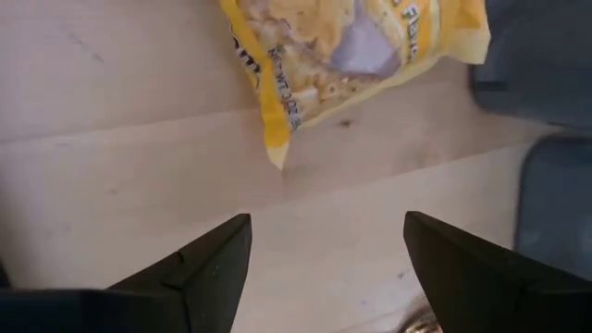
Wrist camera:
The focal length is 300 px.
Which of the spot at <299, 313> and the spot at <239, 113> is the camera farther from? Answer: the spot at <299, 313>
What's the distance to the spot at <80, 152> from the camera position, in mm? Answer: around 112 mm
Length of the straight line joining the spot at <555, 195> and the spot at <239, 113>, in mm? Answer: around 199 mm
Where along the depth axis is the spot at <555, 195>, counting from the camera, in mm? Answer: around 186 mm
